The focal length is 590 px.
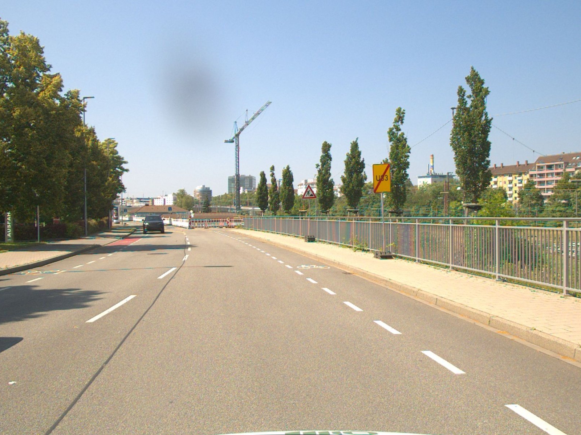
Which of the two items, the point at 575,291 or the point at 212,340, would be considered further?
the point at 575,291

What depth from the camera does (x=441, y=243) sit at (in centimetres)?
1588

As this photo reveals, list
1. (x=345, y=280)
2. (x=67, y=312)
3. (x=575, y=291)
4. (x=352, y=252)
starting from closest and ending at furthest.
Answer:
(x=67, y=312) < (x=575, y=291) < (x=345, y=280) < (x=352, y=252)

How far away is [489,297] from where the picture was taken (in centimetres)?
1004

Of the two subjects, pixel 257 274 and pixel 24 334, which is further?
pixel 257 274

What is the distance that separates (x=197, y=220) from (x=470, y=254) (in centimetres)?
6112

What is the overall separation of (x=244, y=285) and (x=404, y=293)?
11.7ft

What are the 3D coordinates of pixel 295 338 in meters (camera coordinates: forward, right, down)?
(7.42, 0.06, 1.46)

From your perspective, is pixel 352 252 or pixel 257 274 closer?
pixel 257 274

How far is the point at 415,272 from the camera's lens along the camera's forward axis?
14.6m

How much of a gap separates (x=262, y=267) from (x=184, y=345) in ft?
35.5

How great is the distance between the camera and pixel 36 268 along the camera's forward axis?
61.7 feet

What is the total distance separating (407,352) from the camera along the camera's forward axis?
6.61m

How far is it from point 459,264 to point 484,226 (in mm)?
1680

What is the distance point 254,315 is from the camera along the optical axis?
8.97m

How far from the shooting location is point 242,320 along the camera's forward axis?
852 centimetres

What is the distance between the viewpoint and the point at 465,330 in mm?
7887

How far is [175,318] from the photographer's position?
347 inches

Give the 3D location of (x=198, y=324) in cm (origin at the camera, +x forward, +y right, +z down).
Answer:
(825, -128, 144)

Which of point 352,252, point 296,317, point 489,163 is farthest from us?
point 352,252

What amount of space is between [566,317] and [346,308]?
3365 mm

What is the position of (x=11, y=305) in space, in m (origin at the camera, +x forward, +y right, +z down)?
(10.45, -4.93, 1.49)

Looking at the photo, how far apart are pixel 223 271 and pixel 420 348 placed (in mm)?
9919
